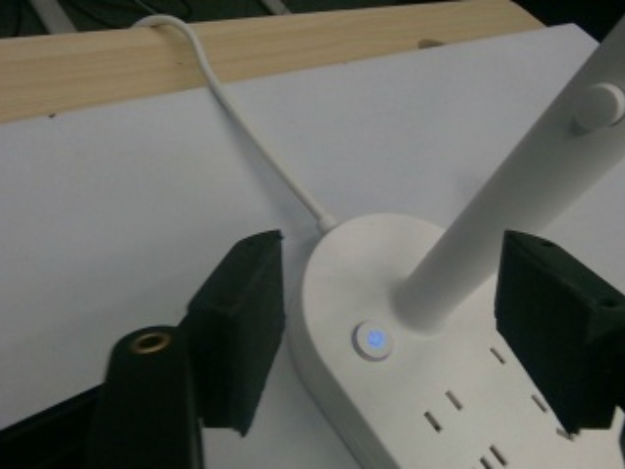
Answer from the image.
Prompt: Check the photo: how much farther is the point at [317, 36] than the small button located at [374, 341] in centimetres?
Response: By about 21.5 centimetres.

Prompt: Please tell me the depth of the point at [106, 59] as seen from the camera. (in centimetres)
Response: Its depth is about 29.5 centimetres.

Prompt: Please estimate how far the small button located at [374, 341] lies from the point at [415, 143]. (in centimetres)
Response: It's about 17.2 centimetres.

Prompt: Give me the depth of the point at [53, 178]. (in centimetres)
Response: Approximately 20.8 centimetres.

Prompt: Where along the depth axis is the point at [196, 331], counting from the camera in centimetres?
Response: 7.1 centimetres or so.

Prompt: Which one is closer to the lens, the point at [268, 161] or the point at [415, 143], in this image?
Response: Pretty sure it's the point at [268, 161].

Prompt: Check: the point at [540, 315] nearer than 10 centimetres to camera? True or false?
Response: True.

